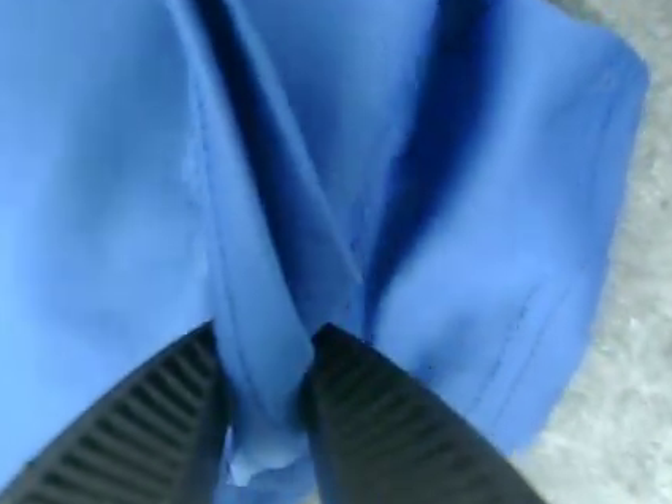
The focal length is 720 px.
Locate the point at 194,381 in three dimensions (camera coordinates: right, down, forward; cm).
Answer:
(-2.1, 1.9, 11.0)

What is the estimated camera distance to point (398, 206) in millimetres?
147

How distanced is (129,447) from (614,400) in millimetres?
123

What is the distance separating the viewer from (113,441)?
0.10 meters

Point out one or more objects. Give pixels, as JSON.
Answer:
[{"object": "blue cotton shirt", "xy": [46, 145]}]

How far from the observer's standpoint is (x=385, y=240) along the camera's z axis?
0.15 metres

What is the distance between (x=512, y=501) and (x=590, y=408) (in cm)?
9.8

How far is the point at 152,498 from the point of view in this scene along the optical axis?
89 millimetres

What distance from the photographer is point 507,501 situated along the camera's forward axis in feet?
0.29

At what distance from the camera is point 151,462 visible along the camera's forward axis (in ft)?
0.31

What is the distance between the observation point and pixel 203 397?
0.351 feet

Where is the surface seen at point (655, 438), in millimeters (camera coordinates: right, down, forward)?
(76, 44, 180)

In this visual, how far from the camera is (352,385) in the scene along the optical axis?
4.59 inches
